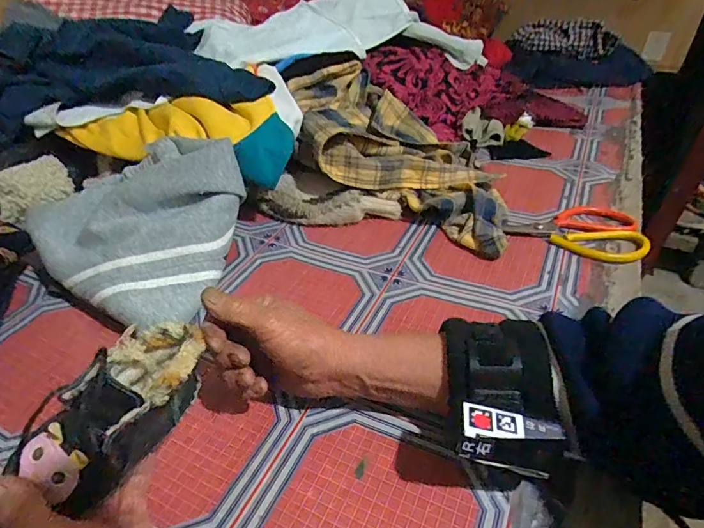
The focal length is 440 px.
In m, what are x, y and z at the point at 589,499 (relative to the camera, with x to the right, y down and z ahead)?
(0.153, 0.151, 0.284)

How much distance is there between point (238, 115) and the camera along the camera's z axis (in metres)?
0.550

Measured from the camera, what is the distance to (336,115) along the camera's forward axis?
592 millimetres

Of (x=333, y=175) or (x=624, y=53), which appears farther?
(x=624, y=53)

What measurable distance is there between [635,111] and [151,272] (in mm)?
891

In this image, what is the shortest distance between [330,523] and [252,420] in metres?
0.105

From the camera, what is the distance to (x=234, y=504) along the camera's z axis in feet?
1.024

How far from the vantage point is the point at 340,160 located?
551 mm

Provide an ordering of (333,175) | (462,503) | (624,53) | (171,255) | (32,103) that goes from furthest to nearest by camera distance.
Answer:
(624,53)
(32,103)
(333,175)
(171,255)
(462,503)

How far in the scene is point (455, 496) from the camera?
306mm

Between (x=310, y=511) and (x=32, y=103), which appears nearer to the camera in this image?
(x=310, y=511)

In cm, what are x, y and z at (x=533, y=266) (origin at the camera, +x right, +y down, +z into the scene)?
(20.8, 0.3, 50.6)

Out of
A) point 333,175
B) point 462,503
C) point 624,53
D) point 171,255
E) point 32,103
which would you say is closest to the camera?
point 462,503

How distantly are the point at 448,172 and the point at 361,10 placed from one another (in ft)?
1.392

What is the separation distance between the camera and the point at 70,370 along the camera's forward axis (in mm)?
414

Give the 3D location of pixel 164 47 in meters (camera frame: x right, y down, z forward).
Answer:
(-0.290, -0.334, 0.684)

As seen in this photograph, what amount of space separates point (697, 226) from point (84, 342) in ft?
4.802

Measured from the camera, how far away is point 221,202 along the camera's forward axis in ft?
1.623

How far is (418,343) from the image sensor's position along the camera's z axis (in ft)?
1.091

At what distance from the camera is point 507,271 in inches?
20.04

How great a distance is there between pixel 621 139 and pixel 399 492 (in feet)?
2.351

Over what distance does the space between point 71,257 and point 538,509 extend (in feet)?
1.606
